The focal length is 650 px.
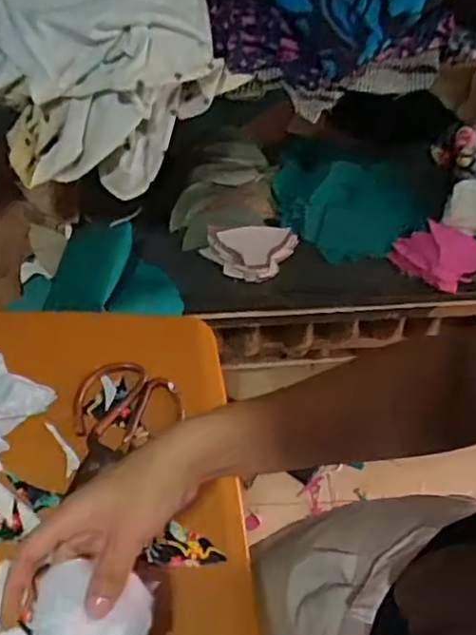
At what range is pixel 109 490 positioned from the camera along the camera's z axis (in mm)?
351

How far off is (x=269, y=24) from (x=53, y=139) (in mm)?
205

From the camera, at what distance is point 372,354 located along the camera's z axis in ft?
1.376

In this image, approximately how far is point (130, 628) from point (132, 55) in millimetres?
422

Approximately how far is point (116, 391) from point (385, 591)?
0.307m

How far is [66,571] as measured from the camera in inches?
13.89

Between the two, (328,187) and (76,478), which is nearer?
(76,478)

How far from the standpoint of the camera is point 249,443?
40.0 centimetres

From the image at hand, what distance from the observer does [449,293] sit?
0.839 m

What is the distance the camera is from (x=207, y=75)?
1.907 ft

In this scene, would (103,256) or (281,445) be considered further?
(103,256)

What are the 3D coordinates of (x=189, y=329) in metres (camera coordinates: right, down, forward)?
(-0.050, 0.015, 0.660)

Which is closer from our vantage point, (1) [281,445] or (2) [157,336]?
(1) [281,445]

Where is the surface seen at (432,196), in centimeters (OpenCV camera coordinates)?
(24.2, -14.6, 89.2)

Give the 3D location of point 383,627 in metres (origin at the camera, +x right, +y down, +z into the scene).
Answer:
(0.095, 0.203, 0.409)

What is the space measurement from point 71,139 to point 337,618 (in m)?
0.460

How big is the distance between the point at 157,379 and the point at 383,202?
0.411 m

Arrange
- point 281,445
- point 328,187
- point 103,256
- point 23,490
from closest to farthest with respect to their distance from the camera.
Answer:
point 281,445 → point 23,490 → point 103,256 → point 328,187

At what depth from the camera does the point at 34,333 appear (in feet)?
2.091

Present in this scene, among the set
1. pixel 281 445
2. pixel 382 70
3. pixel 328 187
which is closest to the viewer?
pixel 281 445

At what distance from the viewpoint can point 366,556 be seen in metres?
0.523

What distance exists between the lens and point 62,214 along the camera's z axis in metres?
0.780

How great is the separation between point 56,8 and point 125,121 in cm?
9.6
